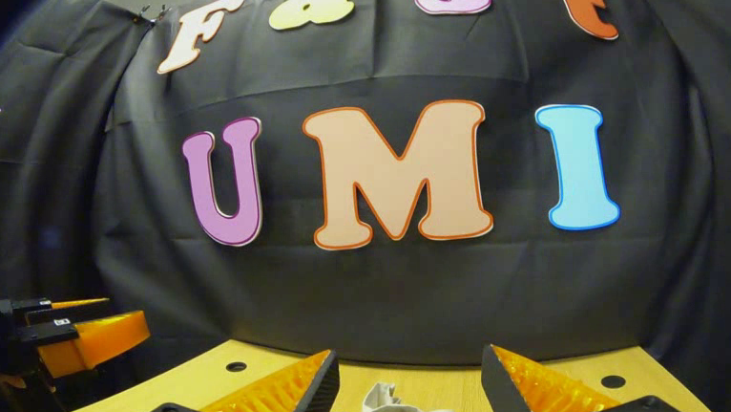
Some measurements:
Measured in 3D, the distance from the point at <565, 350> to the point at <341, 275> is 54.0 centimeters.
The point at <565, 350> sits 49.8 centimeters from the camera.
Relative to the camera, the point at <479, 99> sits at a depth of 54.0 centimeters.
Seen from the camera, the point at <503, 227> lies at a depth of 54.2 centimeters.
